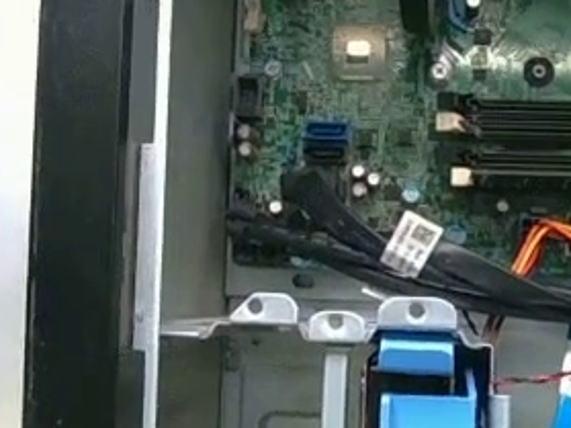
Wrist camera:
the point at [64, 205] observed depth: 174 millimetres
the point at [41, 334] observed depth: 172 millimetres
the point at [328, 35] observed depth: 331 millimetres
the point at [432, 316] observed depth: 175 millimetres
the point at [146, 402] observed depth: 175 millimetres
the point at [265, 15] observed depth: 336 millimetres
